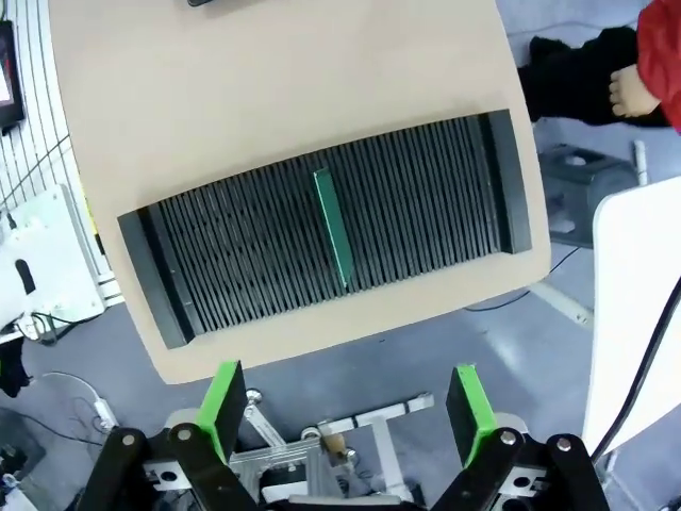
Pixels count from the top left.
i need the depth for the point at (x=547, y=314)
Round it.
Approx. 156 cm.

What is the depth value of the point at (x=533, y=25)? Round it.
Approx. 117 cm.

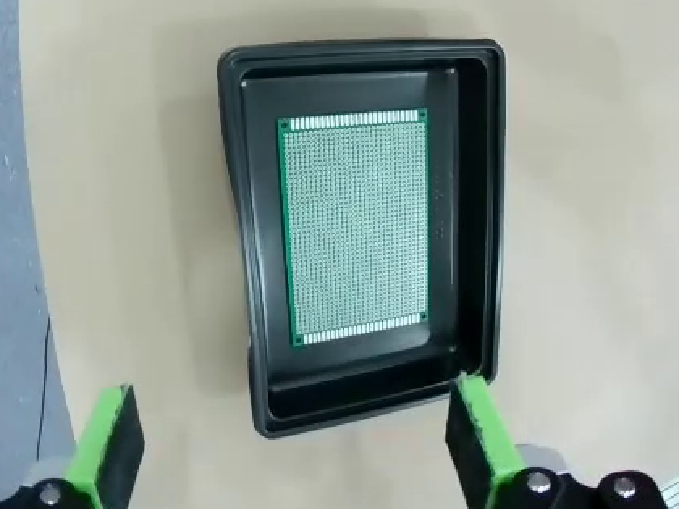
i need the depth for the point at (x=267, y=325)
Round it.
Approx. 30 cm.

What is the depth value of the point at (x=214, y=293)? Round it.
Approx. 29 cm.

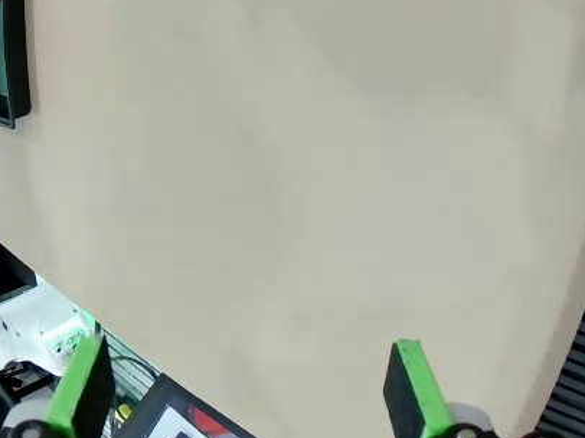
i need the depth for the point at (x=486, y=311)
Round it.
Approx. 27 cm.

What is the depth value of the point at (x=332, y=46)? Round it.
Approx. 28 cm.

